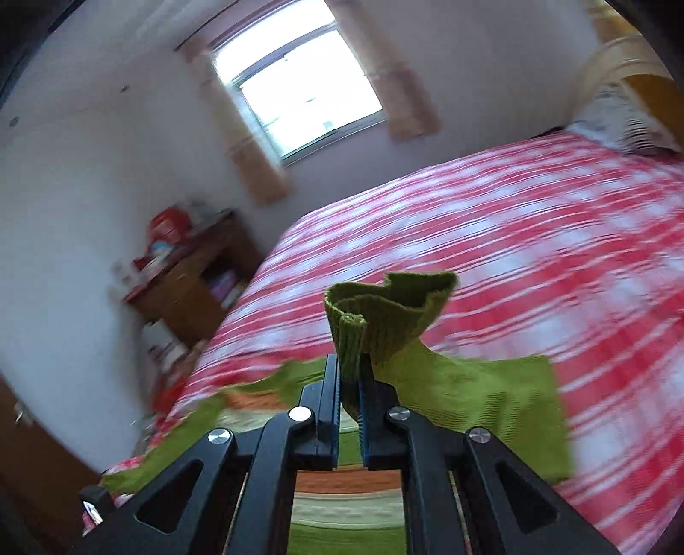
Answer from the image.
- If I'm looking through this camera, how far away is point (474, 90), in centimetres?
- The camera is 134.9cm from point (474, 90).
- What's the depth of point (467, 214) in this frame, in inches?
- Point (467, 214) sits about 25.1in away.
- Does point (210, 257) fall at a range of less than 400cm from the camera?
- Yes
